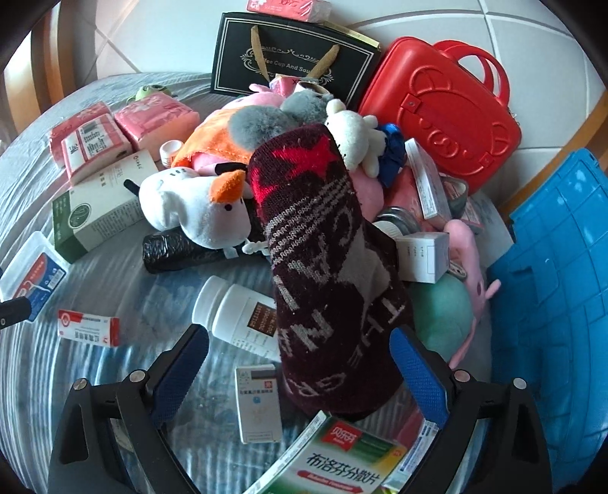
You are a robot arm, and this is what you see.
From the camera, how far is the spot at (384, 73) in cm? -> 27.3 centimetres.
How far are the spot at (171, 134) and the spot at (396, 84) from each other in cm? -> 33.3 centimetres.
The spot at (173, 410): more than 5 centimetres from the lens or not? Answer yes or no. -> Yes.
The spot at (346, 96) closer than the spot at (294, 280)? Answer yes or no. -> No.
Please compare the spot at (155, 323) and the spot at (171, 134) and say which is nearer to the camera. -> The spot at (155, 323).
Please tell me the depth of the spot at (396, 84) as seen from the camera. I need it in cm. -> 26.7 centimetres.
